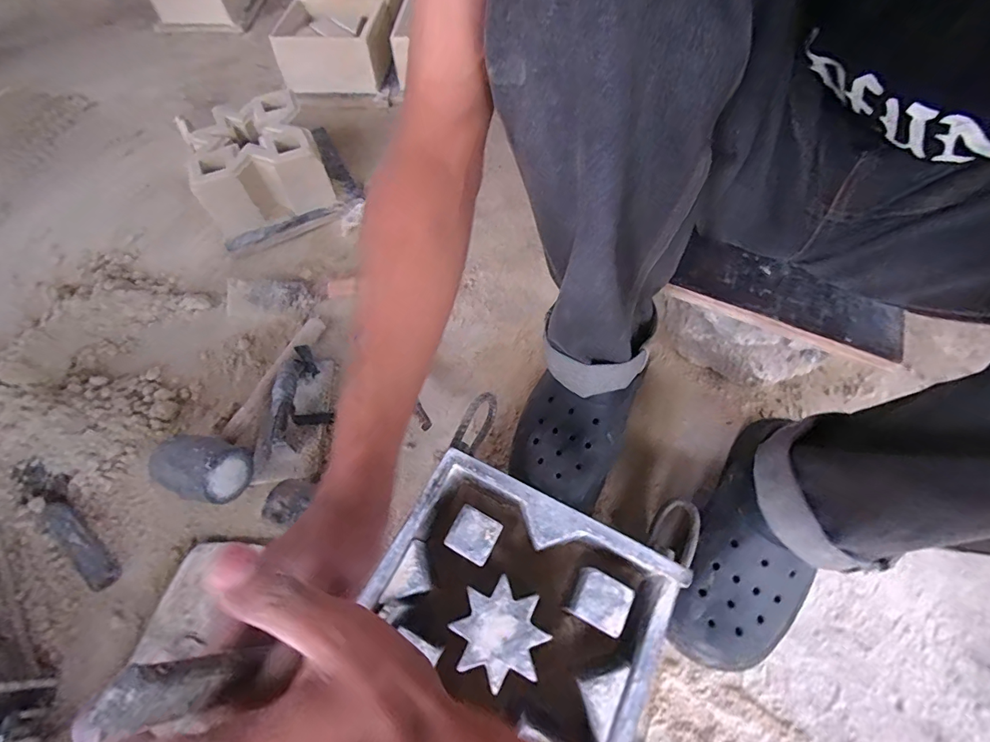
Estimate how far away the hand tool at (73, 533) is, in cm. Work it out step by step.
Edges: (24, 461), (115, 581)
True size parallel to the image plane ≈ 17.7 cm
Apparent size = √((115 − 24)² + (581 − 461)²) = 151 px
Focal length ≈ 430 px
Depth = focal length × true size ÷ apparent size = 430 × 17.7 ÷ 151 = 50.4 cm
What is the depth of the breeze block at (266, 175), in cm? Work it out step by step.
Edges: (189, 187), (317, 145)
True size parallel to the image plane ≈ 24.0 cm
Apparent size = √((317 − 189)² + (187 − 145)²) = 135 px
Depth = focal length × true size ÷ apparent size = 430 × 24.0 ÷ 135 = 76.4 cm
